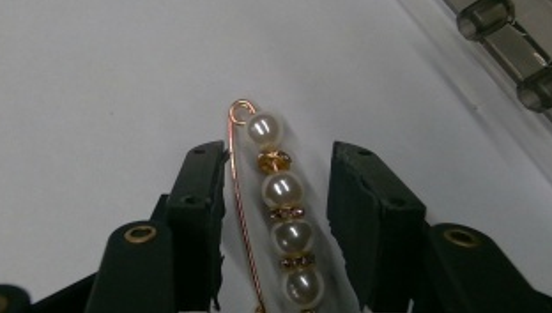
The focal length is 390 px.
- Range to point (296,9) (centimetres)? Number only.
= 12.8
- What's the distance from my viewpoint to point (133,80) (centimetres)? Number only.
= 12.2
- is the camera less than 28 cm away from point (25,106)
= yep
- As seen in the photo, which lies farther from the camera: point (220,220) or point (521,9)?
= point (521,9)
- So how far away from us is point (264,264) in this picture (centimetres)? Number only.
= 10.8
- depth of point (177,91)
Report lengths in centimetres. Number only.
= 12.1
